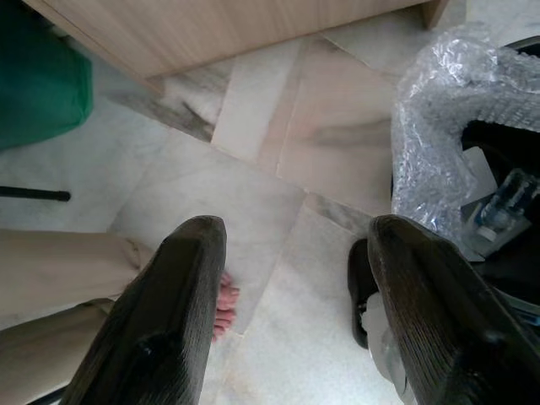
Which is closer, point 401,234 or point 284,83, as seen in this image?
point 401,234

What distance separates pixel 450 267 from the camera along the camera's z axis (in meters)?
0.067

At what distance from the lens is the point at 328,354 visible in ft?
2.100

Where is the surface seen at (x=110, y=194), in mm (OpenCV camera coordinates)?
(-373, -21, 787)

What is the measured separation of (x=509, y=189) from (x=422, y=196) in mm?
344

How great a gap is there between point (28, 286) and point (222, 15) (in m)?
0.452

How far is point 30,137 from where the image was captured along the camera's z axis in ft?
2.731

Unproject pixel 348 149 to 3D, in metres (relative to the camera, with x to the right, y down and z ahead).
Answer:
(0.146, -0.104, 0.665)

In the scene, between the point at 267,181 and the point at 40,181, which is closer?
the point at 267,181

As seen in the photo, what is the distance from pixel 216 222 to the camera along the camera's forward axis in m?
0.096

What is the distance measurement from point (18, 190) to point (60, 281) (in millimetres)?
474

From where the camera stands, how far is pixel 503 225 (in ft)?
1.849

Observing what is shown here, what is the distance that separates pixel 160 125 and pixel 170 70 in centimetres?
13.0

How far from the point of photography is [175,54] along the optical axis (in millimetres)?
605

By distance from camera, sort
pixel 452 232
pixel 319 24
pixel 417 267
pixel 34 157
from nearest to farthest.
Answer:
pixel 417 267 < pixel 452 232 < pixel 319 24 < pixel 34 157

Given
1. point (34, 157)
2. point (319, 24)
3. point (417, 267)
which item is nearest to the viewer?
point (417, 267)

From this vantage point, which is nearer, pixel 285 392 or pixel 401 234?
pixel 401 234

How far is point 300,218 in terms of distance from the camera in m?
0.671

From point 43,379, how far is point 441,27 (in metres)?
0.872

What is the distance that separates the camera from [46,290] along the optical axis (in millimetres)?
415

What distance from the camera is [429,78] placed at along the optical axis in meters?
0.307

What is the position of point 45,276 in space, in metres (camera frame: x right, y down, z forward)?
(-0.272, 0.087, 0.410)

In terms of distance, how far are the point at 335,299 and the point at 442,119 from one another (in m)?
0.421
